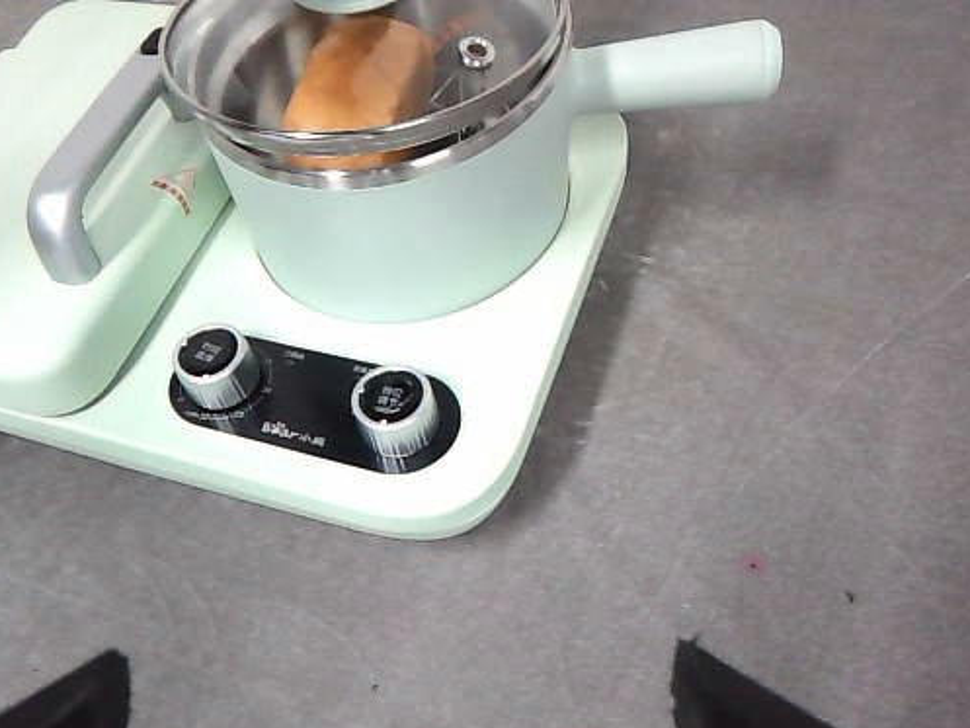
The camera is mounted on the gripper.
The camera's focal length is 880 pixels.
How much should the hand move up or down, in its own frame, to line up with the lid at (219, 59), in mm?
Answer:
up: 97
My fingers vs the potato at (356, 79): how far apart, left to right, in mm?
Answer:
left: 18
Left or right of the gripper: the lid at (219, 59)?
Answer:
left
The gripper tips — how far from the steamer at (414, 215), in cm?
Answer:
25
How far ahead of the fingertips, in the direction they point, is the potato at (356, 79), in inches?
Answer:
11
